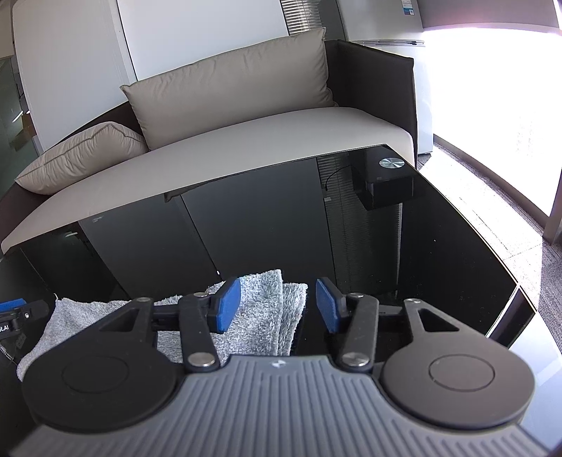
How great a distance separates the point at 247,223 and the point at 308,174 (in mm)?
130

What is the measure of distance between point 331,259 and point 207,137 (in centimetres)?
87.2

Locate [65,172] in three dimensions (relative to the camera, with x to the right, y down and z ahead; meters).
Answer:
(-1.195, -0.289, 1.064)

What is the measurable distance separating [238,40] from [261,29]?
0.14 meters

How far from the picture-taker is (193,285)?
0.791ft

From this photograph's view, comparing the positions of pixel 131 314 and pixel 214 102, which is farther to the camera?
pixel 214 102

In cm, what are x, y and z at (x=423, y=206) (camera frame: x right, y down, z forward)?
(15.8, -1.9, 25.6)

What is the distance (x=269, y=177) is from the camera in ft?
1.32

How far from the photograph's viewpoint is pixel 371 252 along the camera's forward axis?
0.22 metres

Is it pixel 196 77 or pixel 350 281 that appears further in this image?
pixel 196 77

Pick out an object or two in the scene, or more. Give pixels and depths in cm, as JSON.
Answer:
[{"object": "round metal disc", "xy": [391, 164], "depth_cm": 35.2}, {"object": "towel", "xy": [259, 309], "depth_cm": 18.7}]

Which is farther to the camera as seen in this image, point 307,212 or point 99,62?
point 99,62

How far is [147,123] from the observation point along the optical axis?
42.81 inches

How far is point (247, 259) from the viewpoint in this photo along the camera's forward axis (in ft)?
0.84

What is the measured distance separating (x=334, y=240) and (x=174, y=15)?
1560mm

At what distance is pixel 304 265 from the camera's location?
23.0 cm

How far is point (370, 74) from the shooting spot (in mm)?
744

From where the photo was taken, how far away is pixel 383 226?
0.813ft
